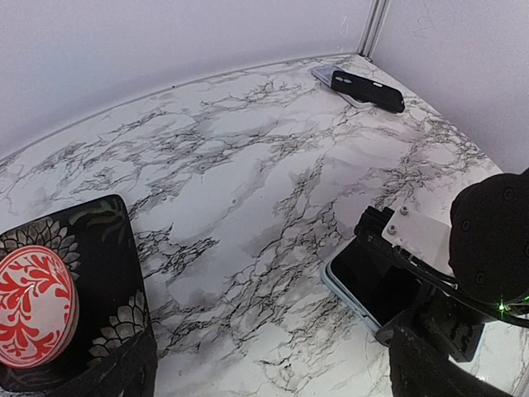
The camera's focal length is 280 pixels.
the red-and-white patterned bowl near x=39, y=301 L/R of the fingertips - Left
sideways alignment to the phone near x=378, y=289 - Right by 109 mm
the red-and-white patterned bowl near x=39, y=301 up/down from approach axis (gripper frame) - Down by 88 mm
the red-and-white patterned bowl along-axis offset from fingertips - 82 mm
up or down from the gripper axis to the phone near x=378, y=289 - Down
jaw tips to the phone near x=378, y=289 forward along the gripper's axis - 138 mm
